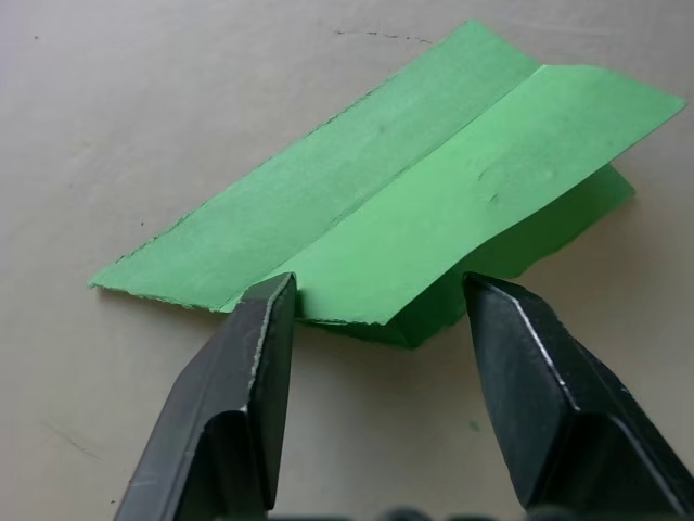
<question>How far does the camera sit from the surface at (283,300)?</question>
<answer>8.0 centimetres</answer>
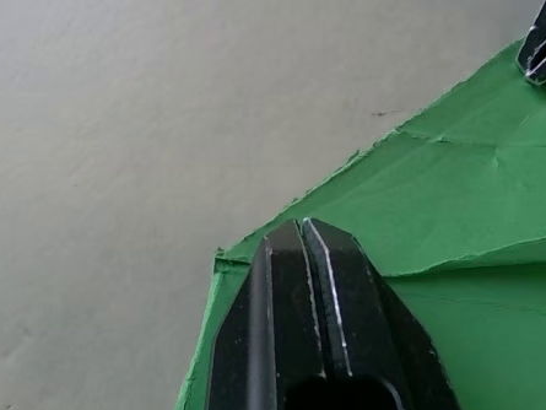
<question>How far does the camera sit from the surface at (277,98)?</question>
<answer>12.0 centimetres</answer>
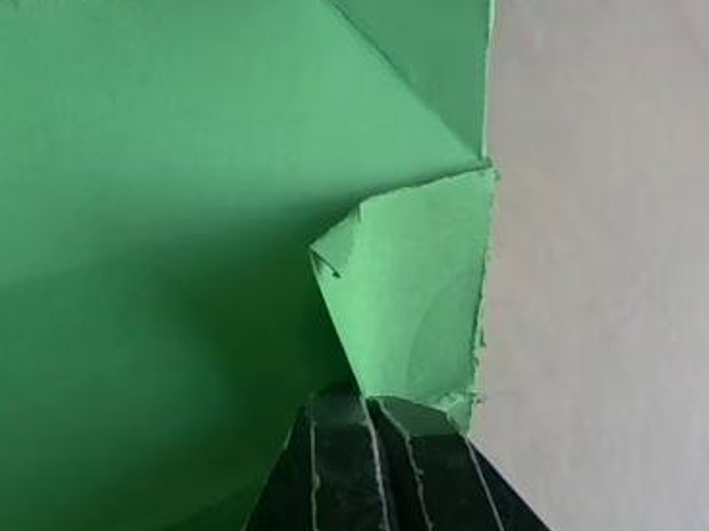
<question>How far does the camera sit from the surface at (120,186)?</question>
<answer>10.7 centimetres</answer>
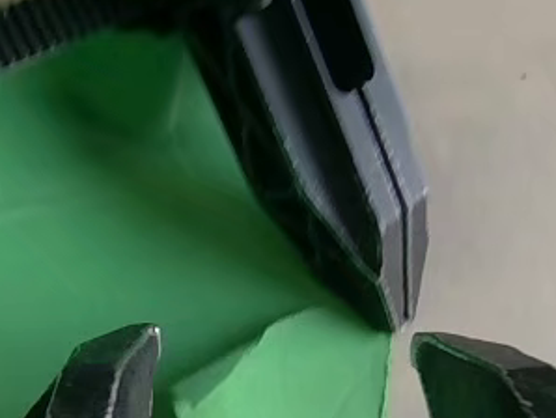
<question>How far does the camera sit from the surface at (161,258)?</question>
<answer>13.7 centimetres</answer>
